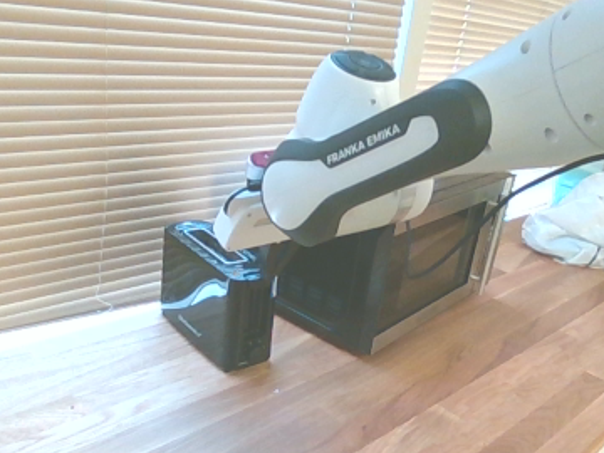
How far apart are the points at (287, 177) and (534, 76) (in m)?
0.23
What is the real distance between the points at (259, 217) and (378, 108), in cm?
19.2
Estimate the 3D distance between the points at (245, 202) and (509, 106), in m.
0.35
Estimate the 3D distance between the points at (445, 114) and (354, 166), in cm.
9.5
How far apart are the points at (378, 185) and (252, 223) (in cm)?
25.8
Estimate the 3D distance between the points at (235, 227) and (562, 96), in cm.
40.7
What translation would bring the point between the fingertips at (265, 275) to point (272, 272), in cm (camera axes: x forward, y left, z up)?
-2.2, -1.2, 0.4
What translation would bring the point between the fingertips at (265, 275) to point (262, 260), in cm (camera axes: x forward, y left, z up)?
-2.7, 0.1, 1.9
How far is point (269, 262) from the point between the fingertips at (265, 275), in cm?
4.9
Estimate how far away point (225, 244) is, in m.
0.76
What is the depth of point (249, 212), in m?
0.73
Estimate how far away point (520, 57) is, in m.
0.46
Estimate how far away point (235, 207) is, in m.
0.74
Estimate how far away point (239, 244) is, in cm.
77.4
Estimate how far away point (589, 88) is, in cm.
42.9
